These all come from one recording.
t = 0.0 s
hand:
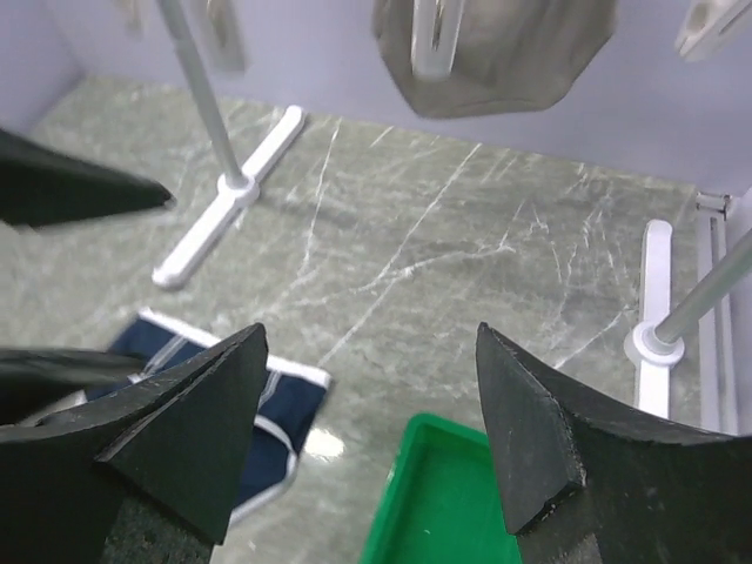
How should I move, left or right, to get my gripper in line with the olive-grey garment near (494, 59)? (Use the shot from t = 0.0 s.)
Right.
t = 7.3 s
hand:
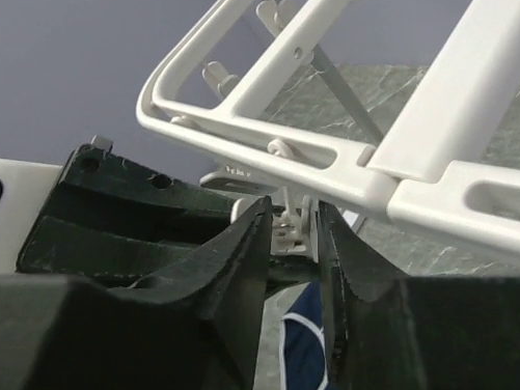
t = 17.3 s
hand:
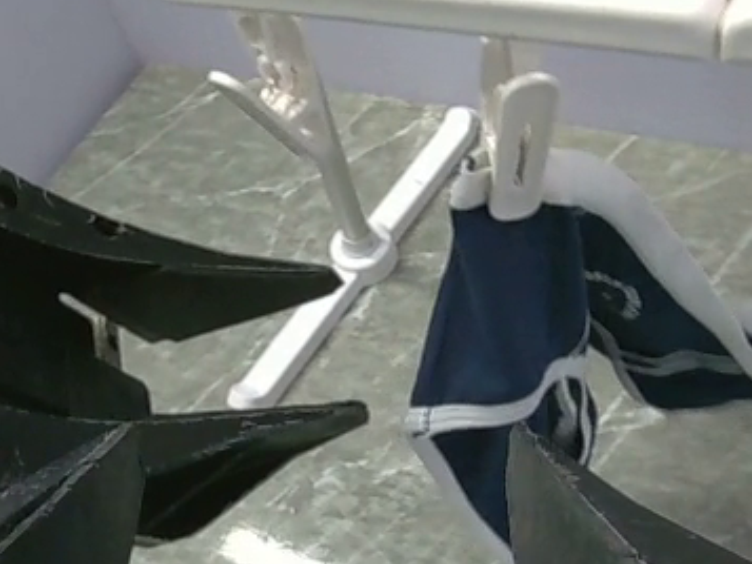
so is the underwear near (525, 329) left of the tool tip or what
No.
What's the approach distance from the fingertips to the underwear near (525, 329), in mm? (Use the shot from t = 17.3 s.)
90 millimetres.
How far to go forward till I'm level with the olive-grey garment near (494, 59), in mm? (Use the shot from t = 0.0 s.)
397 millimetres.
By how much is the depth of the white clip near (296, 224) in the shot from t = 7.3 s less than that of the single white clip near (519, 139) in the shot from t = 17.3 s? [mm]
51 millimetres.
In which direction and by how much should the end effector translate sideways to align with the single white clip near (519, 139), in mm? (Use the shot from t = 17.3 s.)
Right: 48 millimetres.
